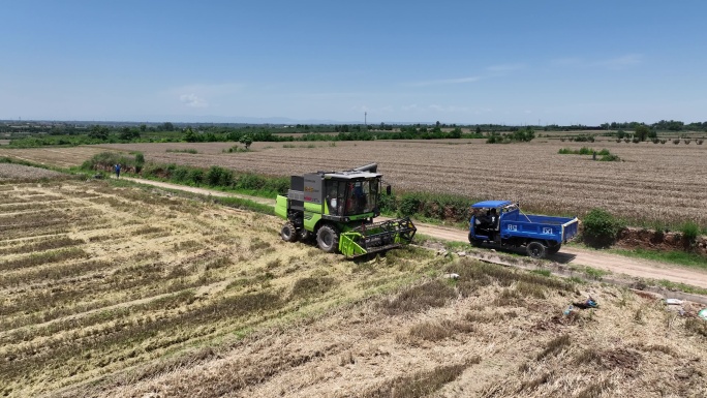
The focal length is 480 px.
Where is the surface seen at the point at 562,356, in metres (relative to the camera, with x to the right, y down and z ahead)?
(3.91, 2.94, 8.97)

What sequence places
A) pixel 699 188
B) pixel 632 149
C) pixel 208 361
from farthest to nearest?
pixel 632 149
pixel 699 188
pixel 208 361

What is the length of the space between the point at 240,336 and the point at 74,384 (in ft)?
9.61

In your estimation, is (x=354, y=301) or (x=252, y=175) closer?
(x=354, y=301)

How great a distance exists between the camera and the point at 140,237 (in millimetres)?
18438

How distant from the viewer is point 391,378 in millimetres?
8102

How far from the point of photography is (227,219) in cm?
2220

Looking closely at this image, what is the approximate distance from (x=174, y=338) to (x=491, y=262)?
10.2 metres

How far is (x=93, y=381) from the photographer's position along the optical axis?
7.96 meters

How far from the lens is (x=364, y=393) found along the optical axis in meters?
7.61

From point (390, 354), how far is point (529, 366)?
2.50 metres

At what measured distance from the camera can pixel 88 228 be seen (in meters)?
19.9

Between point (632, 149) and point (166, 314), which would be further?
point (632, 149)

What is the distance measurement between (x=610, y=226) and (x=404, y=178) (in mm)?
19699

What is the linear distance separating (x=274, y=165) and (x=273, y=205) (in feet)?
71.1

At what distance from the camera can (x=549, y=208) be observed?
22.3 metres

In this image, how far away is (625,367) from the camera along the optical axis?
28.2ft

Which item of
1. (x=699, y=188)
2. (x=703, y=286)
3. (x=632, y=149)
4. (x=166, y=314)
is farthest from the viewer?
(x=632, y=149)

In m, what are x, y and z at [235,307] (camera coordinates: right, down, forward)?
(-2.78, 2.55, 11.28)

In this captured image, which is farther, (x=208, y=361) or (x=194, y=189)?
(x=194, y=189)

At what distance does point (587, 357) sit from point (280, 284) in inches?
300

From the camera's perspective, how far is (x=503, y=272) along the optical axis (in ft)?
45.5

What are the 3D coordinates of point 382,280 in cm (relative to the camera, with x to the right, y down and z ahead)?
(82, 229, 1343)
